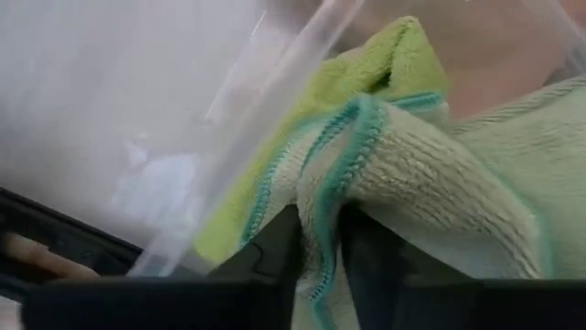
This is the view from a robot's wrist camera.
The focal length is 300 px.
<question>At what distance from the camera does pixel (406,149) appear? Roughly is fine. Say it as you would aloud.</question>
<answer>nine centimetres</answer>
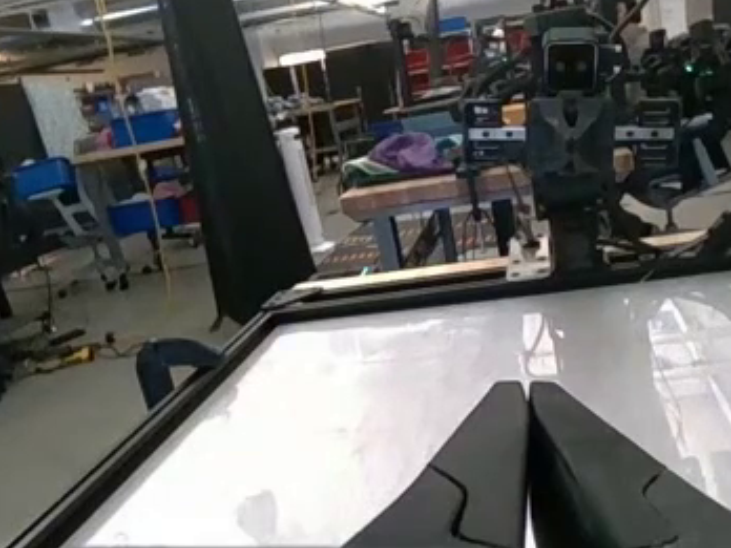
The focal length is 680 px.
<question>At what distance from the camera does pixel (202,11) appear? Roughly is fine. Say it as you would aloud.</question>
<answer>three hundred thirty-seven centimetres</answer>
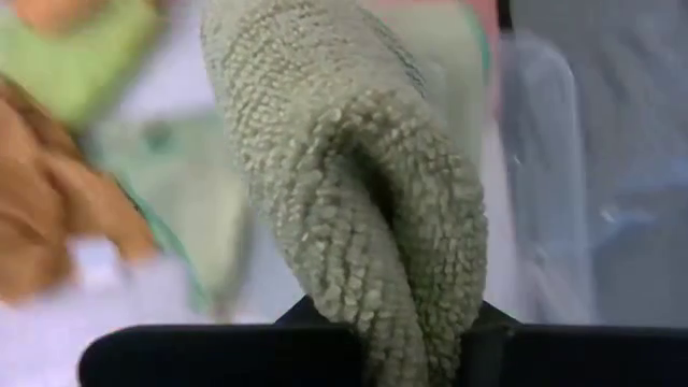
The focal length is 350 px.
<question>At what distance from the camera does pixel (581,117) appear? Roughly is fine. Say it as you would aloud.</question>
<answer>thirty-five centimetres</answer>
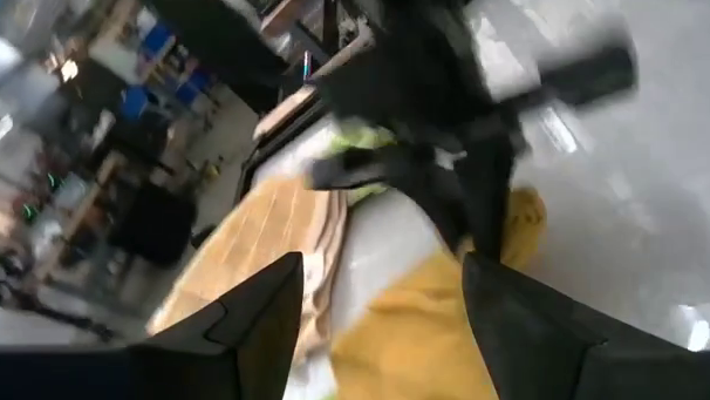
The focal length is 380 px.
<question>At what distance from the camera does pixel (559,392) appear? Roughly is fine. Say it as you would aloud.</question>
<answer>six centimetres</answer>
